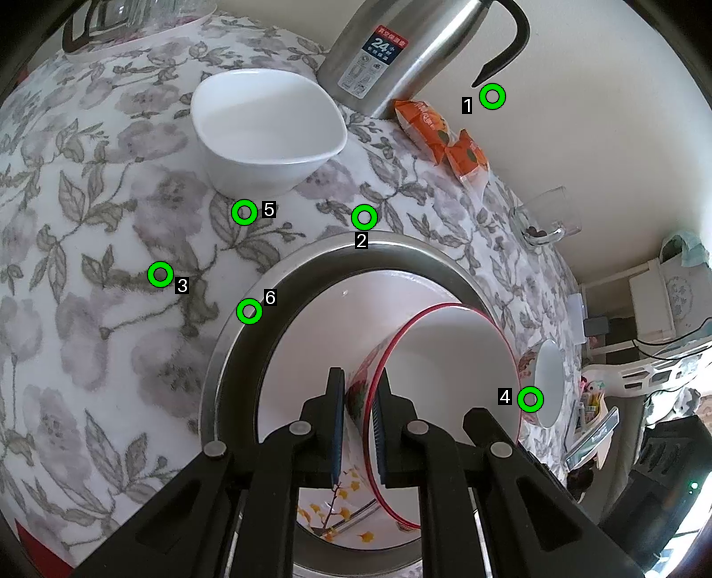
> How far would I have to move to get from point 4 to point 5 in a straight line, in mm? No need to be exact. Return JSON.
{"value_mm": 332}
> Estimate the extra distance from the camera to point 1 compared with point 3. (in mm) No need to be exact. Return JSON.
{"value_mm": 163}
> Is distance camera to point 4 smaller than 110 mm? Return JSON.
{"value": false}
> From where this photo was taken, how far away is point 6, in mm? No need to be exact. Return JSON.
{"value_mm": 120}
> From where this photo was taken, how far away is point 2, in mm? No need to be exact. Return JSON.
{"value_mm": 238}
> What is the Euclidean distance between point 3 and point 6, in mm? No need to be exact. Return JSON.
{"value_mm": 87}
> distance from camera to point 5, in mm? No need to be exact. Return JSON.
{"value_mm": 184}
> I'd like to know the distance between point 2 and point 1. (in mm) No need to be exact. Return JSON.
{"value_mm": 355}
